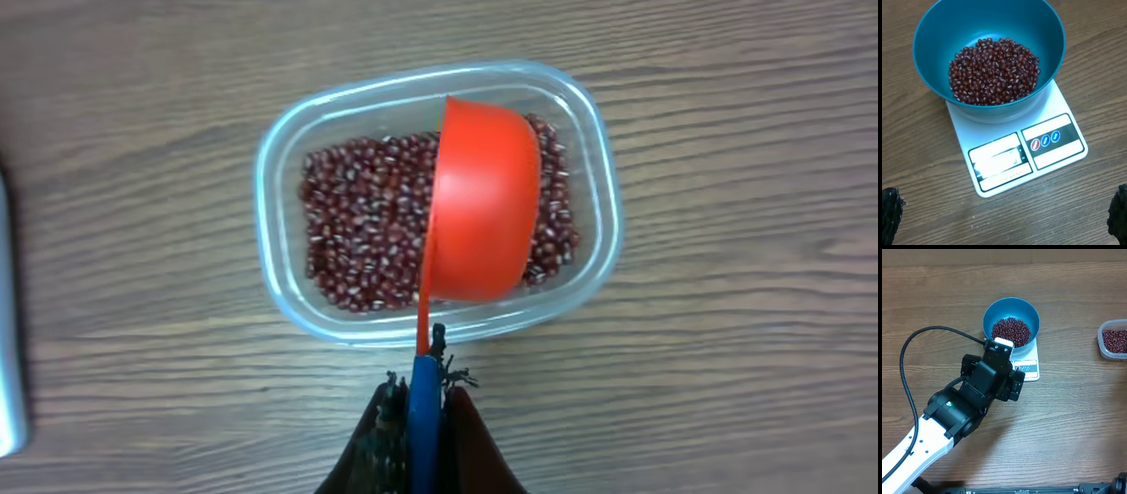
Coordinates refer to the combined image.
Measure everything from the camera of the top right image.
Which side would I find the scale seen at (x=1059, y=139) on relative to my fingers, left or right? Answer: Right
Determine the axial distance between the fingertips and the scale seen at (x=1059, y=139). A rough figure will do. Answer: 18 centimetres
